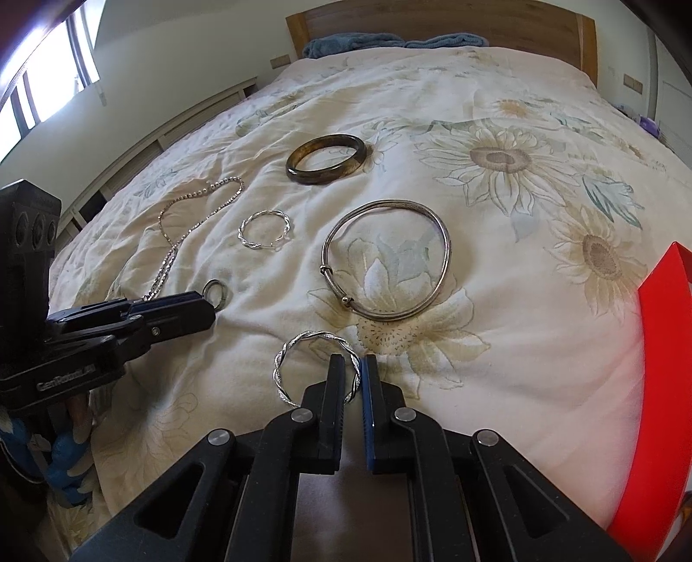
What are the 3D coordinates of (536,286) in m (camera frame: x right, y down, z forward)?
(0.086, -0.004, 0.103)

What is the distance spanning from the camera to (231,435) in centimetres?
6.5

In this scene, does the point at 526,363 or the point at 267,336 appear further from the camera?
the point at 267,336

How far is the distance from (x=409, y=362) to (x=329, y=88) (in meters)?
0.679

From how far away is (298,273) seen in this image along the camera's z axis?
147mm

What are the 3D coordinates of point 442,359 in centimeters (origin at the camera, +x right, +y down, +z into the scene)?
(3.5, 2.6, 9.8)

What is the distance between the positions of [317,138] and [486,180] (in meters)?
0.174

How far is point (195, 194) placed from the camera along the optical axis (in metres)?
0.232

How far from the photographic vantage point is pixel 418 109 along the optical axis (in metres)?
0.274

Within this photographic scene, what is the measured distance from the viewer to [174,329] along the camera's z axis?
0.392ft

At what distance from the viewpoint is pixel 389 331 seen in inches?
4.36

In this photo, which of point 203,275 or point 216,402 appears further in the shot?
point 203,275

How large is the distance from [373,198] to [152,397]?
18.6 centimetres

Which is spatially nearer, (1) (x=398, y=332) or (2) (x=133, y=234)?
(1) (x=398, y=332)

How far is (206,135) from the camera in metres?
0.537

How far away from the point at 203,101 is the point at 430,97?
1692 mm

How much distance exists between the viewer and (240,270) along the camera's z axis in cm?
15.9
